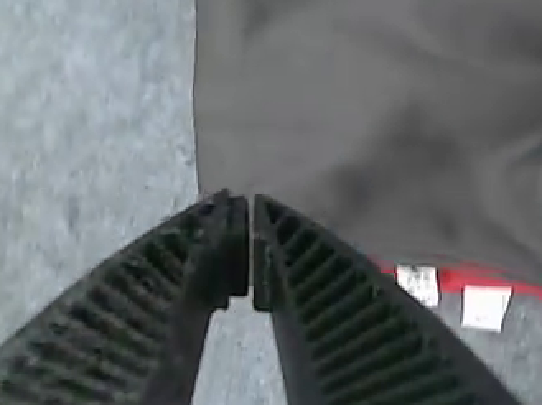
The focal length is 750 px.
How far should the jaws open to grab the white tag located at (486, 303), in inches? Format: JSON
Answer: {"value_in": 0.6}
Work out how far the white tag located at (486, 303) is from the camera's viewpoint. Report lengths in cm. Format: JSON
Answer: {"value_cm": 25.7}
